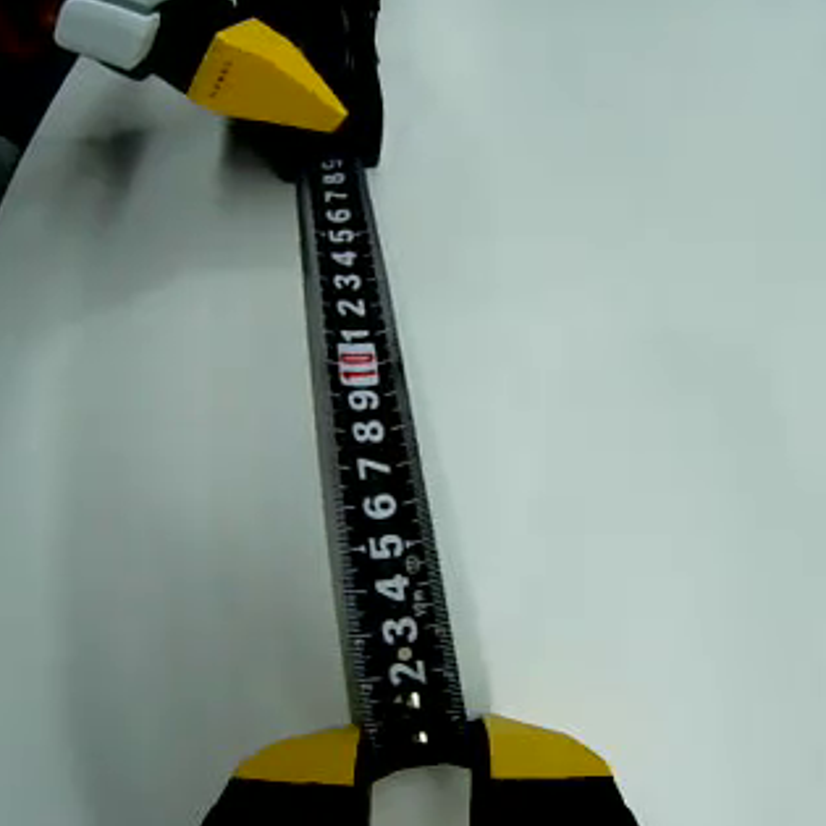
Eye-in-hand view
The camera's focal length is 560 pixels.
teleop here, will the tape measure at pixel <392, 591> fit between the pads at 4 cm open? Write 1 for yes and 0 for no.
1
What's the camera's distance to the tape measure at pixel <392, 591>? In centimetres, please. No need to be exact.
11 cm
